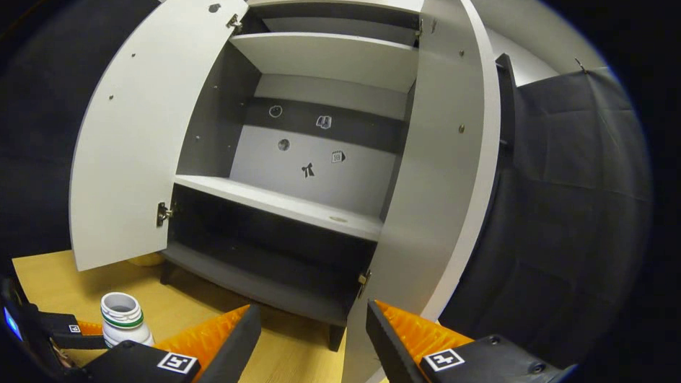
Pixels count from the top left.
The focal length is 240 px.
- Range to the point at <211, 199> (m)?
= 0.586
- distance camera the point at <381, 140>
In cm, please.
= 64.6
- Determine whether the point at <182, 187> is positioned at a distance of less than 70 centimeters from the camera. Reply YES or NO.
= YES.
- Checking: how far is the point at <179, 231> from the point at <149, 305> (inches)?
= 9.2
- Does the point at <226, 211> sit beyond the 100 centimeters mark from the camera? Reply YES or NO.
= NO.
